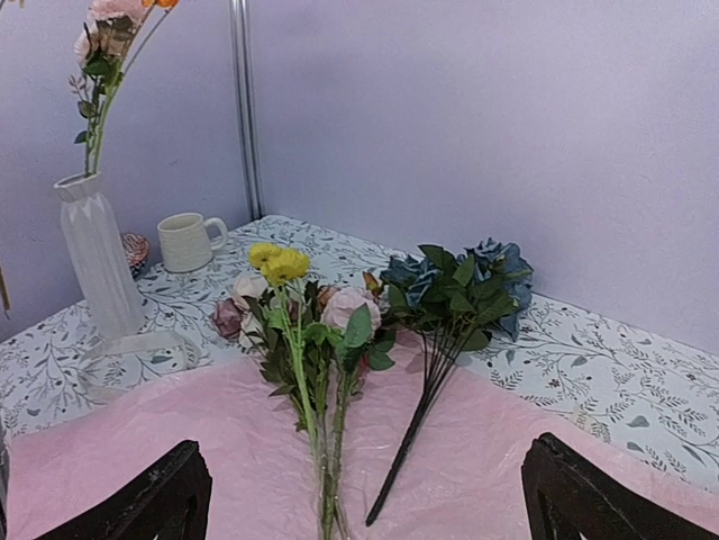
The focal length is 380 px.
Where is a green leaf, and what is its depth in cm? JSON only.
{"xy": [357, 332], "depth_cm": 42.2}
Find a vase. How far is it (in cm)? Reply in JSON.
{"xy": [88, 224], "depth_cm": 39.8}
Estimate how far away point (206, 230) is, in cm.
67.3
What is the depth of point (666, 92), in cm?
33.5
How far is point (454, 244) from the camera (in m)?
0.636
